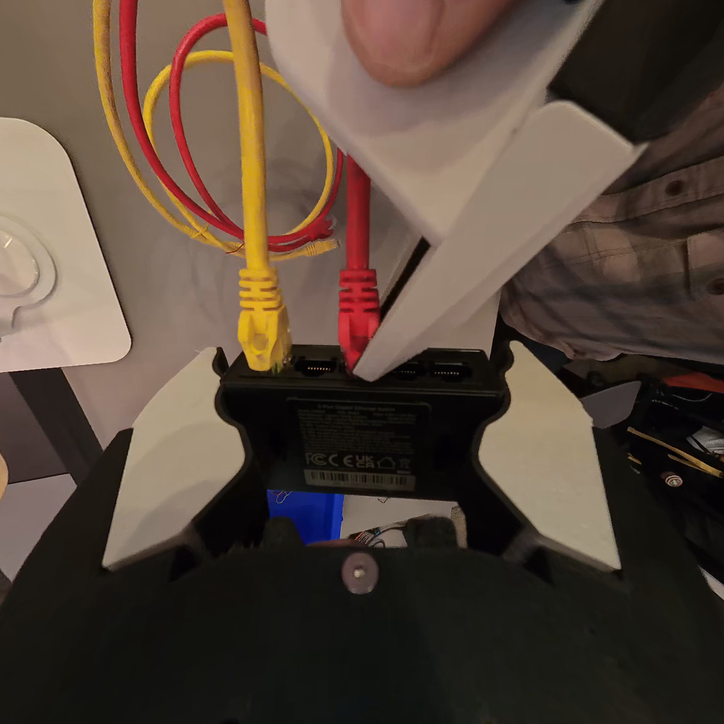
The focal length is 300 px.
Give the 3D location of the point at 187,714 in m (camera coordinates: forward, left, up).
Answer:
(0.037, 0.021, -0.042)

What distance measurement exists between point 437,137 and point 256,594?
79 millimetres

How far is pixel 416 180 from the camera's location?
0.179 ft

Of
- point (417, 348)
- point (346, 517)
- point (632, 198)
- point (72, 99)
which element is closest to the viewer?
point (417, 348)

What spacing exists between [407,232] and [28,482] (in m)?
0.581

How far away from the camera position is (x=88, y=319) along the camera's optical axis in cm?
32.9

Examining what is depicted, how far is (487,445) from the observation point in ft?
0.248

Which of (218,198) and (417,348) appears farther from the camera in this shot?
(218,198)

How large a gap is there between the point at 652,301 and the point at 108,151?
57.0cm

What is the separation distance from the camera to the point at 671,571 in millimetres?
52

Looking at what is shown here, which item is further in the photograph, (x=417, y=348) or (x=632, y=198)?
(x=632, y=198)

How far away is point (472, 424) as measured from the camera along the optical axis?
92 mm

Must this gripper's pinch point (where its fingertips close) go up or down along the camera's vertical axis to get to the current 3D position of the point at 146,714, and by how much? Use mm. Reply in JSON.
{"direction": "down", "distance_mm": 53}

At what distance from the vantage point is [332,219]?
35.0cm

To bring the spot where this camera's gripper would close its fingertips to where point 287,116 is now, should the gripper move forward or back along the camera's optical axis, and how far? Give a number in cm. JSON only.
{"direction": "forward", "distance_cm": 16.3}

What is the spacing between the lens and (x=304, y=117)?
1.015 ft

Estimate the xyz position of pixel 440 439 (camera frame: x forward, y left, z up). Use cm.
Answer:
(9.6, -2.5, -2.4)

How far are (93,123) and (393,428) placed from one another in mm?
386

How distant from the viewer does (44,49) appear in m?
0.248

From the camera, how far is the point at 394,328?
70mm

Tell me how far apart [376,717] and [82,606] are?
48 mm

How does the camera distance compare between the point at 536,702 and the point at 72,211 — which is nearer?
the point at 536,702

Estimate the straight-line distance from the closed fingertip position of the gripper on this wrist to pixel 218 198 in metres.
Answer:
0.282

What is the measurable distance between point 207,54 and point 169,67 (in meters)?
0.035

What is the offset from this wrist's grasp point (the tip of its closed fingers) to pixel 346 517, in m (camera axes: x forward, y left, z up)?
(0.431, 0.030, -0.305)

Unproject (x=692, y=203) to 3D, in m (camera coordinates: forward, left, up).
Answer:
(0.274, -0.298, 0.143)

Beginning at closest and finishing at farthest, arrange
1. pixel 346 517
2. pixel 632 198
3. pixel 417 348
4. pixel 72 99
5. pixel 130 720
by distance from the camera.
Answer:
pixel 130 720 < pixel 417 348 < pixel 72 99 < pixel 632 198 < pixel 346 517
